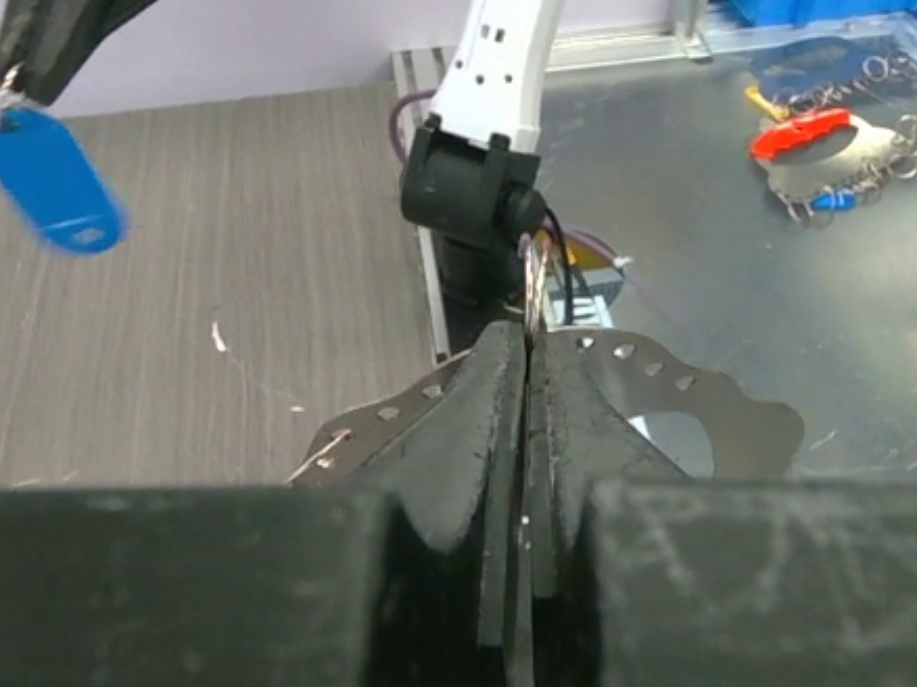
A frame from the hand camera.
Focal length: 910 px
> Before I go further, how long is the blue tag at (30, 151)?
3.8 cm
> I'm about to grab the blue tag at (30, 151). How wide is it?
1.9 cm
> What's the z-distance of the blue tag at (30, 151) from the camera?
20.1 cm
